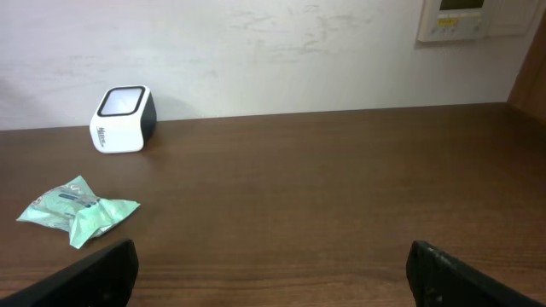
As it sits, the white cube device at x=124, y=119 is 0.088 meters tall.
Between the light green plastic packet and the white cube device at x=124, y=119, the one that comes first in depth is the light green plastic packet.
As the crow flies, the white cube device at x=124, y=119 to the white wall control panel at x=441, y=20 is 0.635 meters.
